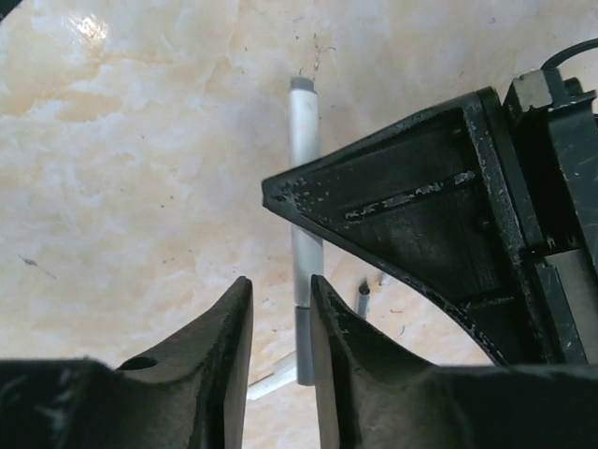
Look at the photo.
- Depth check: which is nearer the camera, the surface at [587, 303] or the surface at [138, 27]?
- The surface at [587, 303]
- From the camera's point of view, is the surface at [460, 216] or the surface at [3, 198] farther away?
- The surface at [3, 198]
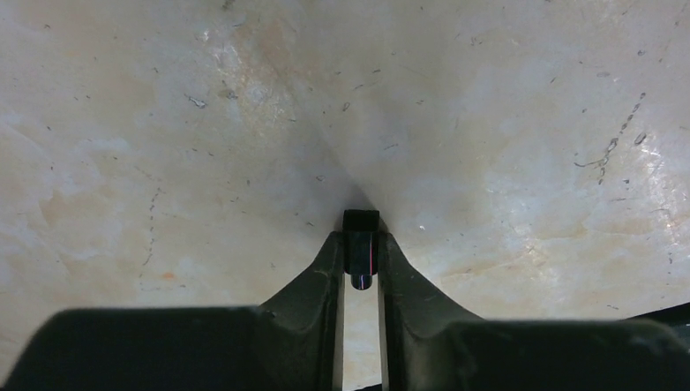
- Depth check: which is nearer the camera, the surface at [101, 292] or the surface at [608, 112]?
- The surface at [608, 112]
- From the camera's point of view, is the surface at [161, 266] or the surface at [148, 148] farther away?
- The surface at [161, 266]
